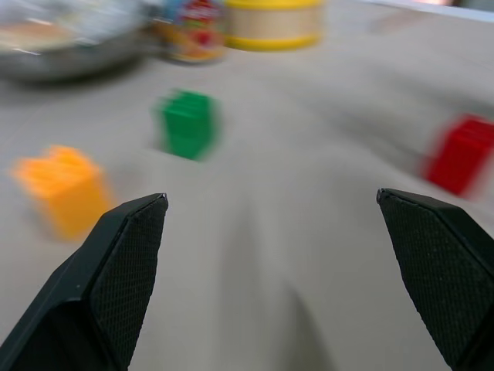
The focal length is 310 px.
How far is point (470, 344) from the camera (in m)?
0.061
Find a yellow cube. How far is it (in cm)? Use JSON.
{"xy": [64, 182], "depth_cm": 15.2}
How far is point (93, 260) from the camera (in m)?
0.063
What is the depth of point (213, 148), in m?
0.234
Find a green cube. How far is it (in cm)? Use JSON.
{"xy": [186, 116], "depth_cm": 20.2}
